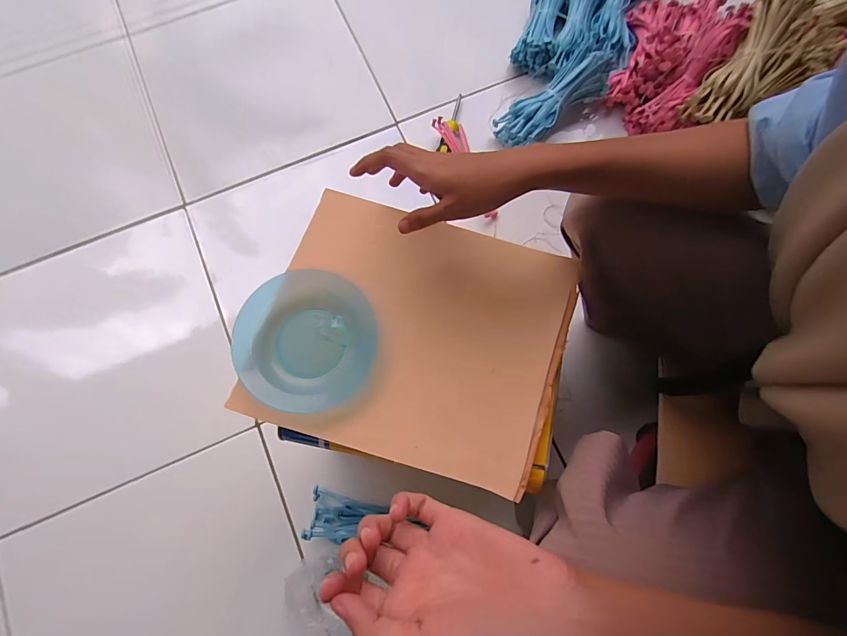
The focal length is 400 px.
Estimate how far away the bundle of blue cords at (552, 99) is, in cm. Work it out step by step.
Endpoints: (499, 141), (611, 56)
Physical size ≈ 24.1 cm
Size in the image = √((611 − 499)² + (141 − 56)²) = 141 px
Distance = focal length × physical size ÷ size in the image = 400 × 24.1 ÷ 141 = 68.4 cm
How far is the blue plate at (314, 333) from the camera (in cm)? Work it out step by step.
Endpoints: (231, 341), (378, 341)
Physical size ≈ 13.7 cm
Size in the image = 378 − 231 = 147 px
Distance = focal length × physical size ÷ size in the image = 400 × 13.7 ÷ 147 = 37.3 cm
